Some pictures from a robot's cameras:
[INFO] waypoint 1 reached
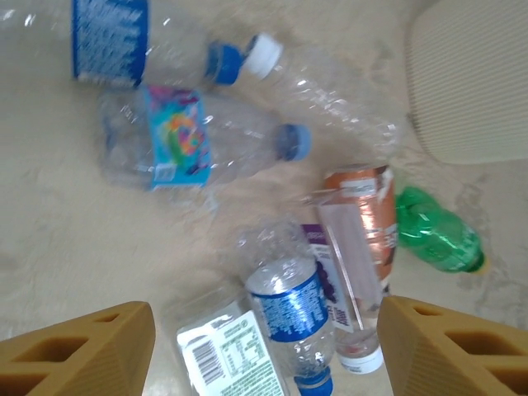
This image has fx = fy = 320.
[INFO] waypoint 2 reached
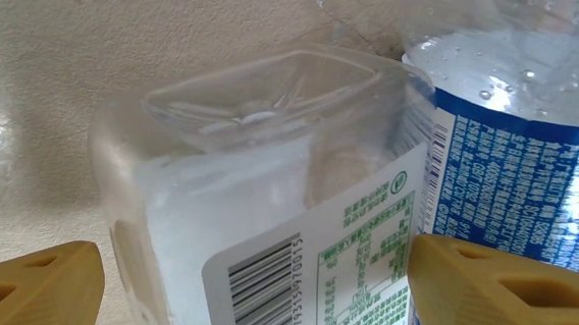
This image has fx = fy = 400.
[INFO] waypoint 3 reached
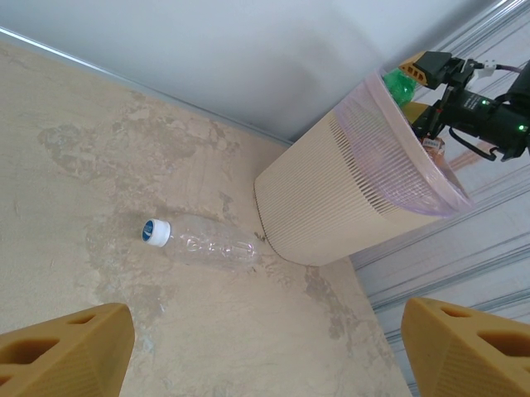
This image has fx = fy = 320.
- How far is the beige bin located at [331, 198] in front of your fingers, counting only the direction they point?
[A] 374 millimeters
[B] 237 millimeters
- A
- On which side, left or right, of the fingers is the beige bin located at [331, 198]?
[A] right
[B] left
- A
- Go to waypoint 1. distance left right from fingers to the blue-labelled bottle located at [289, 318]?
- Right: 19 millimeters.
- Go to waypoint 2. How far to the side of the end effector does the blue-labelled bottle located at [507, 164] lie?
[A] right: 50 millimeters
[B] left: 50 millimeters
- A
